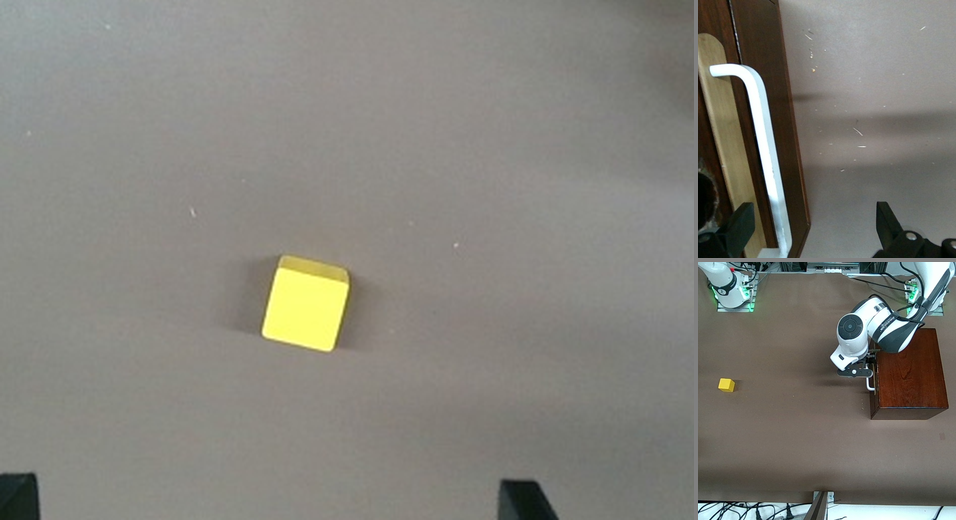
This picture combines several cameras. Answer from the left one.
* **the yellow block @ (303,304) depth (cm):** 53.2
* **the yellow block @ (303,304) → the point at (344,452) length (cm):** 13.7
* **spatial distance the point at (426,320) to the point at (168,271) (cm):** 19.3
* **the point at (33,224) observed depth (cm):** 56.2
* **the point at (168,125) distance to camera (cm):** 54.9
* **the point at (344,452) depth (cm):** 60.1
* **the point at (168,271) depth from viewpoint (cm):** 57.1
